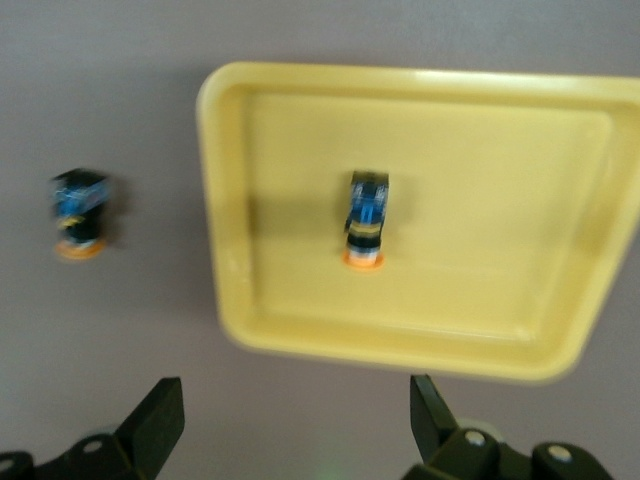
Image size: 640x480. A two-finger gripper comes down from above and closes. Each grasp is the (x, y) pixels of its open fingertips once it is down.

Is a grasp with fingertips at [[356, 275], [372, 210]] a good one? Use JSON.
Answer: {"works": false, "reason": "finger_hits_object"}

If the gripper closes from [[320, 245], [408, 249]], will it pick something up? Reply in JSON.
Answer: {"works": true}

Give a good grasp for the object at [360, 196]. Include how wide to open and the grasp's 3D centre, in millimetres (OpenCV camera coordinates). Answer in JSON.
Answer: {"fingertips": [[334, 216], [396, 219]], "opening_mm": 53, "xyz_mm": [37, -20, 333]}

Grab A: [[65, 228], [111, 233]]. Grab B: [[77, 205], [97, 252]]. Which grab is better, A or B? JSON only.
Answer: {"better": "A", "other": "finger_hits_object"}

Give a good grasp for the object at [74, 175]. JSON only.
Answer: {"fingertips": [[55, 235], [124, 236]]}

